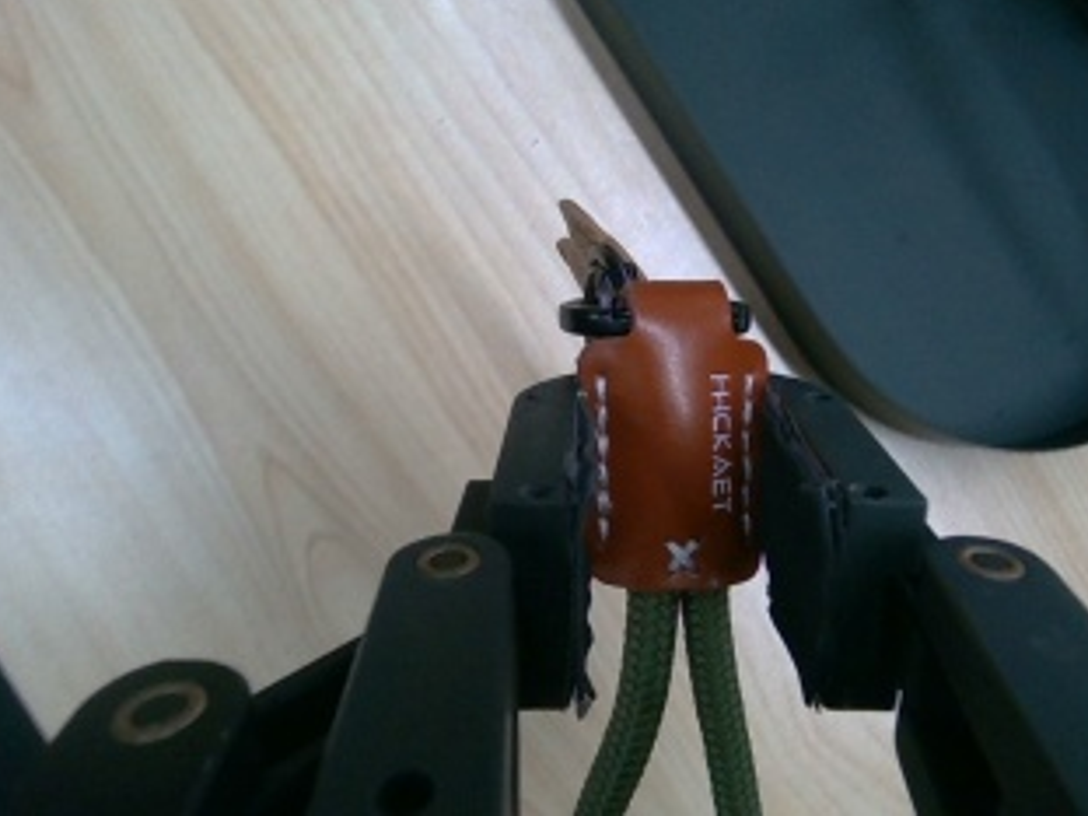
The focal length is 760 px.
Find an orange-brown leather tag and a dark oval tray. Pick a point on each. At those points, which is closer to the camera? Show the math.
Orange-brown leather tag: at (673, 379), depth ≈ 9.5 cm
Dark oval tray: at (967, 141), depth ≈ 25.8 cm
Depths: 9.5 < 25.8
Answer: orange-brown leather tag
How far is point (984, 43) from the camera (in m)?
0.260
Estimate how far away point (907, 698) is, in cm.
7.4
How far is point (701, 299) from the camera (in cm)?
9.6
